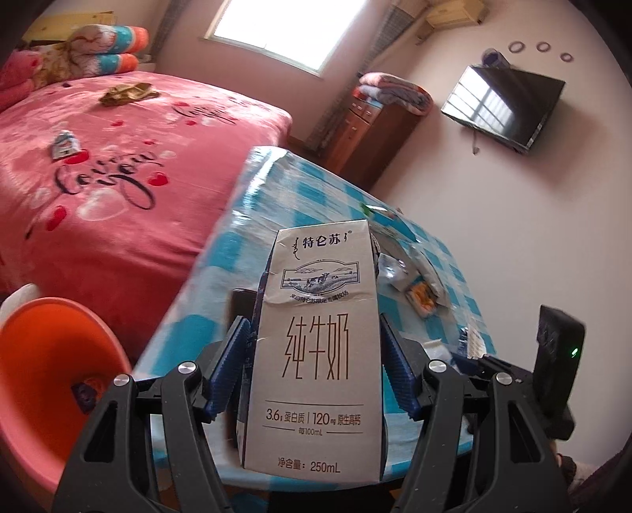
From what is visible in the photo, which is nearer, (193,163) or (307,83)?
(193,163)

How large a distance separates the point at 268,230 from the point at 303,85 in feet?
8.67

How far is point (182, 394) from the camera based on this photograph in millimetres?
60

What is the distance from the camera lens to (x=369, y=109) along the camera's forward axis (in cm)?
160.1

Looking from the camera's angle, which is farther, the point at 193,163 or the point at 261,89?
the point at 261,89

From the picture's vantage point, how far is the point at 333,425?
73 mm

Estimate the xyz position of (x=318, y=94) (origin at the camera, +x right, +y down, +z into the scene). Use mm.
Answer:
(69, -1817, 2247)

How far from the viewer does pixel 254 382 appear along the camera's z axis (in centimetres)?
8.9

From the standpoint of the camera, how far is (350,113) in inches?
79.32

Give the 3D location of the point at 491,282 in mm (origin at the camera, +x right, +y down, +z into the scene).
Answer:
(667, 93, 714)

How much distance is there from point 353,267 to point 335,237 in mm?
24

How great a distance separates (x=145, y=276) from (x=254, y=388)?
27.9 centimetres

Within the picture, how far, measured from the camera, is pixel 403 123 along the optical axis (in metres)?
1.48

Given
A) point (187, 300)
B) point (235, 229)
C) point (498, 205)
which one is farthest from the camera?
point (498, 205)

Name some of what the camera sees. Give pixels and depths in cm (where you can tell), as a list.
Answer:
- crumpled wrapper (126, 93)
- orange bin (51, 367)
- pink bed (118, 158): 39.8 cm
- blue-checked table (277, 190): 37.9 cm

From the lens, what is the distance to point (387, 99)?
1.32 m

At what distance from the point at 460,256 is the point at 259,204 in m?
0.92

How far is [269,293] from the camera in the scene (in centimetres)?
11.5
